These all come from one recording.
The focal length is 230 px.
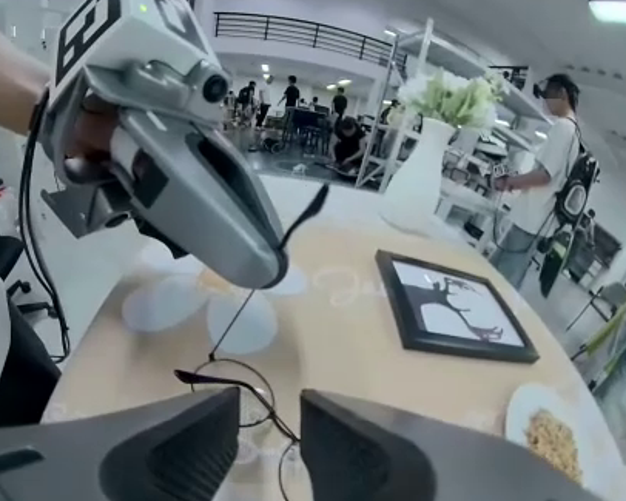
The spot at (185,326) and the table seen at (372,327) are 168 mm apart.
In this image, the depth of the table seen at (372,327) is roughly 214 mm.
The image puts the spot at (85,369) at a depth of 102 mm.
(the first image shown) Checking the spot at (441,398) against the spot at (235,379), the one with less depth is the spot at (235,379).
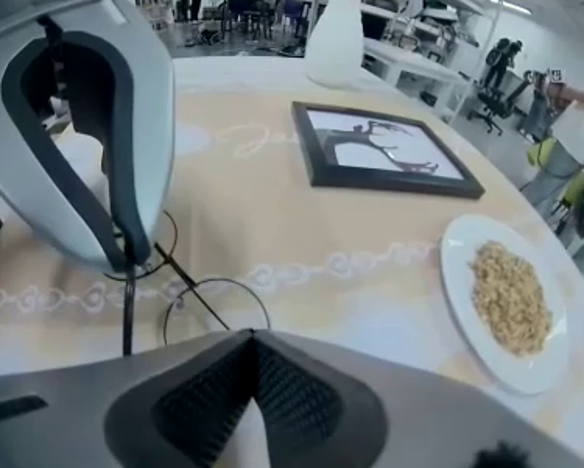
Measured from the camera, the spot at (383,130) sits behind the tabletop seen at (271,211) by 102 mm.
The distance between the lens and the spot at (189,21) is 2742 mm.
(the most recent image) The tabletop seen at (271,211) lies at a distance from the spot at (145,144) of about 110 mm.
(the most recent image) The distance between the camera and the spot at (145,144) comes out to 70 mm.
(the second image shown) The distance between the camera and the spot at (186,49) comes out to 2240 mm.
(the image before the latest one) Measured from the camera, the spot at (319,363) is 168 mm away.
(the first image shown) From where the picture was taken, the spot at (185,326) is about 161 mm away.
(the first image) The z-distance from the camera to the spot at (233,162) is 137 mm.
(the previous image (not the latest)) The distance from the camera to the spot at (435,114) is 373 mm.
